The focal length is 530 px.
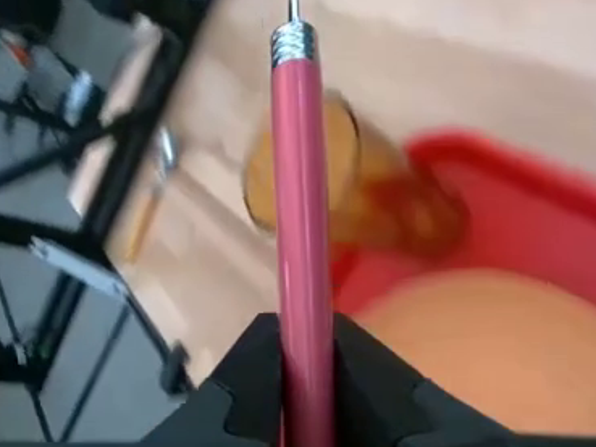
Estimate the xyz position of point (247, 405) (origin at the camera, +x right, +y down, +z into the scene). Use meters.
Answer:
(-0.007, 0.023, 0.066)

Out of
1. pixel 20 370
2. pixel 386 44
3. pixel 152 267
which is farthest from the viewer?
pixel 20 370

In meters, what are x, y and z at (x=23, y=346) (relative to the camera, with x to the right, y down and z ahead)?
(-0.453, 0.202, 0.810)

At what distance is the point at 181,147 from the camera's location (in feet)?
2.273

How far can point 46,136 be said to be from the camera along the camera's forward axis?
106.66 inches

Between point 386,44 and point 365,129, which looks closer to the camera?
point 365,129

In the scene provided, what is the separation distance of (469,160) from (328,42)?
0.715 feet

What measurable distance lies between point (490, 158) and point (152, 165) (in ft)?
1.594

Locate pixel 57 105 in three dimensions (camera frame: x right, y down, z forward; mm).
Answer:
(-1322, -648, 2766)

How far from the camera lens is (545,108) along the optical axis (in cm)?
38.7

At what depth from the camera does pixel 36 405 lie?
2780mm

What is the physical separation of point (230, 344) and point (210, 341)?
32 millimetres

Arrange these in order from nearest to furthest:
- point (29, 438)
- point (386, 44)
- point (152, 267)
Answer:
1. point (386, 44)
2. point (152, 267)
3. point (29, 438)

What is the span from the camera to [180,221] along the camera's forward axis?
0.660 meters

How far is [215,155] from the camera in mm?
638

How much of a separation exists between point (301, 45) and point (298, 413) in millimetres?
65

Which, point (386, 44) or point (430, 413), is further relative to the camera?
point (386, 44)

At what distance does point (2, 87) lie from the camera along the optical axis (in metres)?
2.570

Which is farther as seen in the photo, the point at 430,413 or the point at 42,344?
the point at 42,344

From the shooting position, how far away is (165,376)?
0.601 m

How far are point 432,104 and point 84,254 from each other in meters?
0.549

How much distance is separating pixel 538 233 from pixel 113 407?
2251mm

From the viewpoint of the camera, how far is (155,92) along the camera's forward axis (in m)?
0.723
